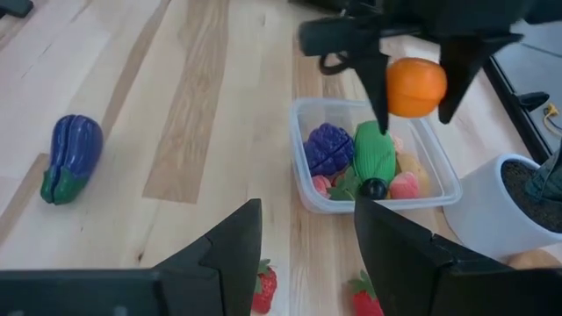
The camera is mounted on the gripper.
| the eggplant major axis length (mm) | 70 |
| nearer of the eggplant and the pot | eggplant |
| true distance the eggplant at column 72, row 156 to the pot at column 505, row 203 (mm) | 377 |
